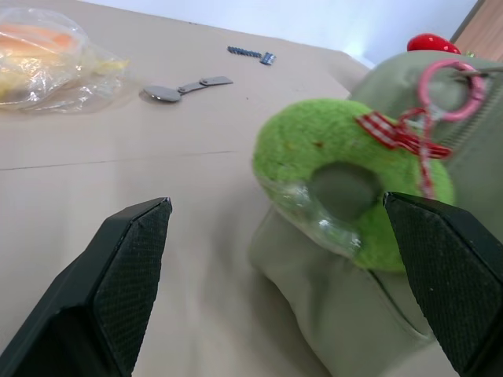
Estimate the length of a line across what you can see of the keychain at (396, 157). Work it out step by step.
Physical size ≈ 6.2 cm
Edge pixels: (317, 99), (453, 199)
Size in the image = √((453 - 317)² + (199 - 99)²) = 169 px
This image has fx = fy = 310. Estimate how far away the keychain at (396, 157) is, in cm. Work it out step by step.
Depth = focal length × physical size / size in the image = 310 × 6.2 / 169 = 11.4 cm
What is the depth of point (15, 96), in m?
0.227
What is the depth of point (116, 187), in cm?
21.5
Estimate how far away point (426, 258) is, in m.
0.079
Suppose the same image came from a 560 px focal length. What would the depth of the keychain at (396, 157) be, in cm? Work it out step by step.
Depth = focal length × physical size / size in the image = 560 × 6.2 / 169 = 20.5 cm
